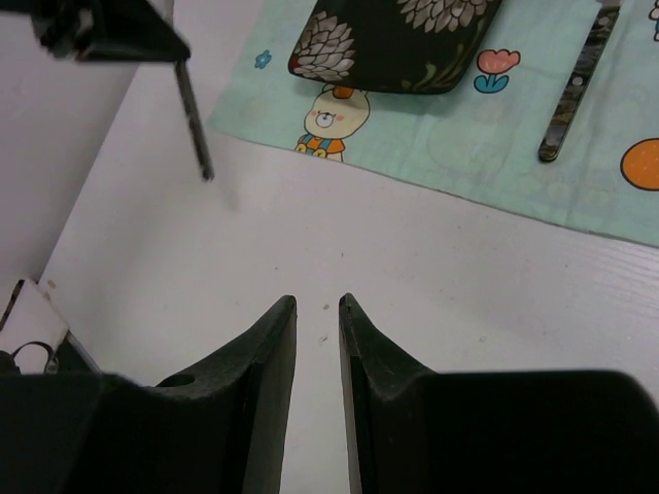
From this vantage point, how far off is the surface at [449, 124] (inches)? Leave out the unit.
12.8
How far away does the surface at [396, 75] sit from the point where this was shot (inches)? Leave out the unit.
13.8
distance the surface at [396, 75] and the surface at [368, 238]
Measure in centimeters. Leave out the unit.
14.3
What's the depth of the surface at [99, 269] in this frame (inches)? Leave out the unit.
22.2
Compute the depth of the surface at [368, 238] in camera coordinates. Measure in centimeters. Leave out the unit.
34.1
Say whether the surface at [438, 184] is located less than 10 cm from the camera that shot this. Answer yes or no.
No
